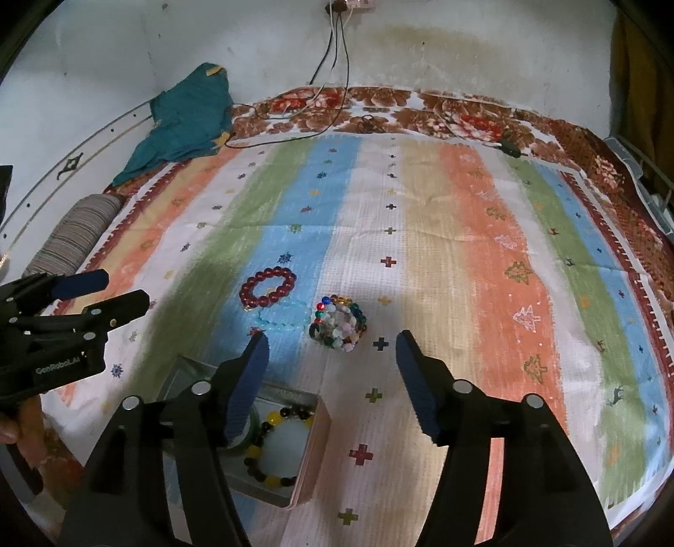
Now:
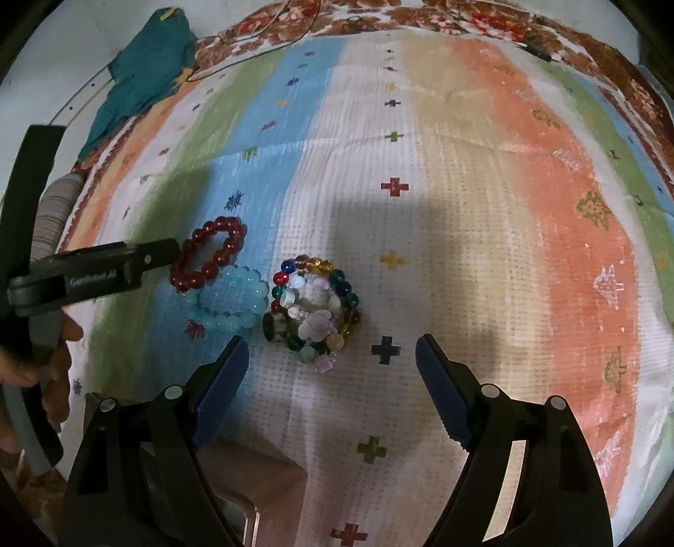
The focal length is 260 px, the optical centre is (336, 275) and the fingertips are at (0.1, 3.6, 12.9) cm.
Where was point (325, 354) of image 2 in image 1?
[348, 343]
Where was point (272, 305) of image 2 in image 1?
[315, 320]
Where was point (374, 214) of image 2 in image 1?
[375, 276]
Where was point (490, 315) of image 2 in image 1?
[439, 330]
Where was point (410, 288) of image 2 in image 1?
[394, 314]
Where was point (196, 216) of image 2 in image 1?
[255, 263]
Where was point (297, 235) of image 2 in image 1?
[330, 284]
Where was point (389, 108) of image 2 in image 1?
[388, 210]
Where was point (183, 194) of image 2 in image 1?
[241, 245]
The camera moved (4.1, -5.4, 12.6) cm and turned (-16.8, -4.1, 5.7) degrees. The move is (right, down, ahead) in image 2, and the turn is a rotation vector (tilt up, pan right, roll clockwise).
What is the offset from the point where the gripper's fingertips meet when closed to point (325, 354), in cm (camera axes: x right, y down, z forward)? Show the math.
Match in image 1: (348, 343)
Lens distortion: small
Without the rotation = (348, 343) rotated by (16.8, 4.1, -5.7) degrees = (369, 263)
Shift in y = 263 - 354 = -91 px
Pixels from centre = 263 - 275 = -12 px
Depth = (focal length * move down - pixels from centre * move ahead) / shift = (260 * (-5.4) - (-12) * 12.6) / (-91) = (-1404 - (-151.2)) / (-91) = -1252.8 / (-91) = 13.8 cm
Right of the camera = (x - centre x) * depth / focal length = (325 - 336) * 13.8 / 260 = -0.6 cm
Down from the camera = (y - centre y) * depth / focal length = (354 - 275) * 13.8 / 260 = 4.2 cm
From the fingertips = (right, down, depth) - fingertips = (-0.6, 4.2, 13.8) - (0.1, 3.6, 12.9) = (-0.7, 0.6, 0.9) cm
Would the fingertips close on that exact spot? maybe
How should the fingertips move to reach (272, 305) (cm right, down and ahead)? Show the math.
Match in image 1: (315, 320)
Lens distortion: small
Without the rotation = (315, 320) rotated by (16.8, 4.1, -5.7) degrees = (335, 244)
Shift in x = 335 - 272 = 63 px
Pixels from centre = 335 - 336 = -1 px
Depth = (focal length * move right - pixels from centre * move ahead) / shift = (260 * 4.1 - (-1) * 12.6) / 63 = (1066 - (-12.6)) / 63 = 1078.6 / 63 = 17.1 cm
Right of the camera: about -4.3 cm
Down from the camera: about 2.1 cm
From the fingertips = (right, down, depth) - fingertips = (-4.3, 2.1, 17.1) - (0.1, 3.6, 12.9) = (-4.4, -1.5, 4.2) cm
Would the fingertips close on that exact spot? no
